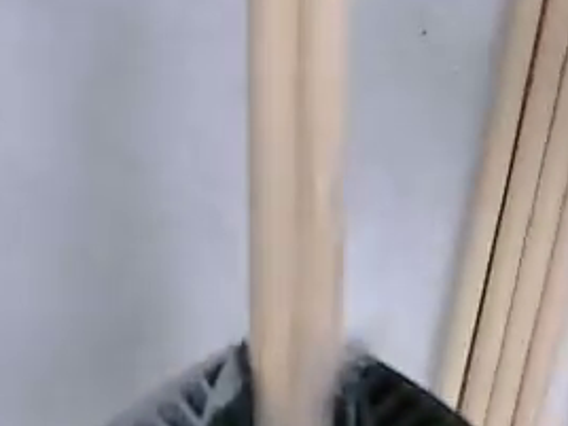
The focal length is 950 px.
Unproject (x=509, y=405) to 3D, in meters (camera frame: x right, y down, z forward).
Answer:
(0.051, 0.043, 0.213)

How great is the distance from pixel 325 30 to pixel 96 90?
0.11 m

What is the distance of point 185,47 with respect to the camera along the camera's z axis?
8.04 inches

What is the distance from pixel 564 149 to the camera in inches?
7.66

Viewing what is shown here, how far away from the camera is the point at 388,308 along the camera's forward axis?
0.21 m

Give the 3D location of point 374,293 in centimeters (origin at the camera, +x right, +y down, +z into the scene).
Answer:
(2.0, 1.8, 21.3)

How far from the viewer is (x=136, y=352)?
0.721 ft

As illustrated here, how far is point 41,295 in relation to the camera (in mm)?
220

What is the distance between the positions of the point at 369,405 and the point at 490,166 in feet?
0.30

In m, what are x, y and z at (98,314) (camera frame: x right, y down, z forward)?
(-0.042, 0.023, 0.219)

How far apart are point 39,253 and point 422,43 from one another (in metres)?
0.10

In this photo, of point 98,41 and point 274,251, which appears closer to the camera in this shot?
point 274,251

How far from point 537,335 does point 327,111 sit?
11.0 centimetres

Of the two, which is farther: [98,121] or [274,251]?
[98,121]

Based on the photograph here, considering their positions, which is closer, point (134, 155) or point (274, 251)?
point (274, 251)

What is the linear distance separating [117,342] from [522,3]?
115 millimetres

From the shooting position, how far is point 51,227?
0.22 m

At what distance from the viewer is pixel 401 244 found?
208 mm

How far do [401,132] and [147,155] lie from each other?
0.06 m

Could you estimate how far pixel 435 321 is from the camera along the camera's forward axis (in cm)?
21.2

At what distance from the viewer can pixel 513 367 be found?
210mm
